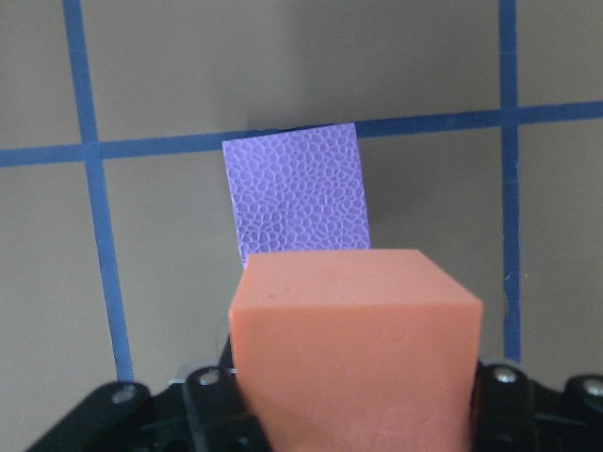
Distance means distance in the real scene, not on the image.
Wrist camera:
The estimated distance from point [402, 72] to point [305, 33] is 5.8 cm.
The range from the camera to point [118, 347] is 27.1 cm.
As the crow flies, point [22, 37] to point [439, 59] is 23.3 cm.
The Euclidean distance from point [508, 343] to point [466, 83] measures 15.9 cm.
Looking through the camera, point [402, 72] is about 24.7 cm away.
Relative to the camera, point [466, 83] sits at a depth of 24.9 cm.
